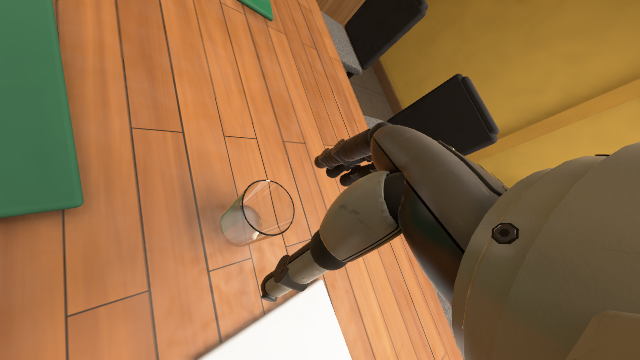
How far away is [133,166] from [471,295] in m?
0.352

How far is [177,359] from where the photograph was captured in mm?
236

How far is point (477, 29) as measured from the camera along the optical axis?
2.459 metres

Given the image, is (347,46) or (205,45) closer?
(205,45)

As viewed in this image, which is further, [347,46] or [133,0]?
[347,46]

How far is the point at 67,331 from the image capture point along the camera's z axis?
19.8cm

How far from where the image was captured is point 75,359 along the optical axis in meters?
0.195

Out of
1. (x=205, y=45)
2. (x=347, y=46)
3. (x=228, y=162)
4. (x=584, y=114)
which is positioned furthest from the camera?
(x=584, y=114)

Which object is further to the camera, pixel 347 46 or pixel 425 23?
pixel 425 23

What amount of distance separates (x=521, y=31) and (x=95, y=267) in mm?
3351

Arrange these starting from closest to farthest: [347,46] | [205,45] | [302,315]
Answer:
[302,315]
[205,45]
[347,46]

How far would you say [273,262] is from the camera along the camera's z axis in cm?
34.6

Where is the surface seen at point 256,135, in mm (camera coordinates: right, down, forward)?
(-119, -84, 421)

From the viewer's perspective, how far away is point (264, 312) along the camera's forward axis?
30.9cm

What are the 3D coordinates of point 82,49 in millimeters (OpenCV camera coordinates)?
(-308, -169, 291)

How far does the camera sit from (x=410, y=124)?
1432 mm

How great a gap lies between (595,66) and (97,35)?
10.402 ft

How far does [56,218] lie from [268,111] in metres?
0.341

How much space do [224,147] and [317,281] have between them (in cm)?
26.9

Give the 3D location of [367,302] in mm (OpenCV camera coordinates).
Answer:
(93, 239, 438)

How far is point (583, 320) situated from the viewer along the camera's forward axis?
2.6 centimetres

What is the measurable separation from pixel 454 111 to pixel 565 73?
174.4 cm

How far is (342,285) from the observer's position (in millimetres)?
415
